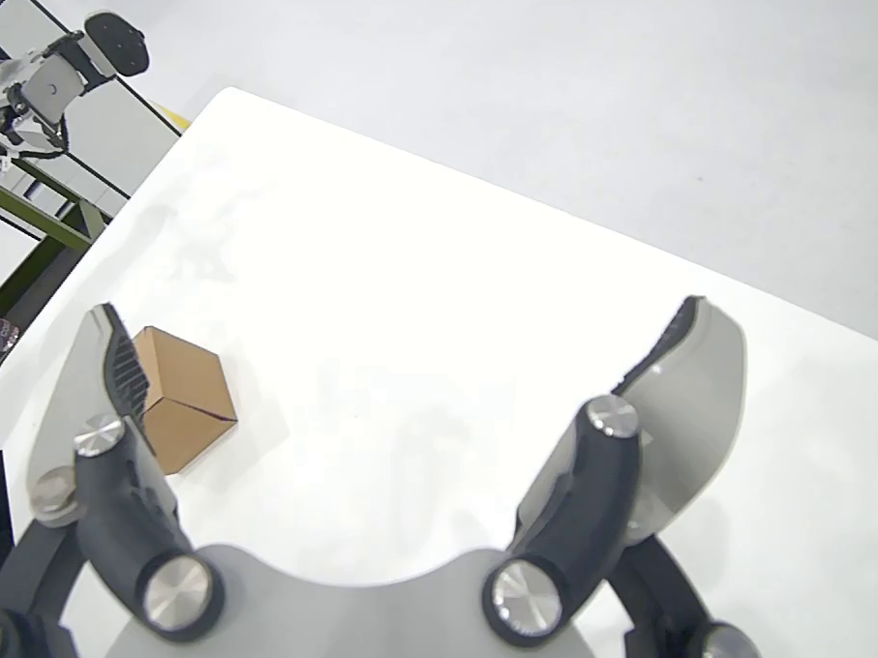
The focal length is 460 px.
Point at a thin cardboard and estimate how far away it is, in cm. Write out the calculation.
Position in the image: (190, 407)
Edges: (163, 332), (200, 453)
Size in the image = √((200 − 163)² + (453 − 332)²) = 127 px
Real size ≈ 11.0 cm
Depth = focal length × real size ÷ size in the image = 460 × 11.0 ÷ 127 = 39.8 cm
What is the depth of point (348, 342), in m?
0.378
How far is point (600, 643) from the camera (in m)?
0.210
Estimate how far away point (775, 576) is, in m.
0.187
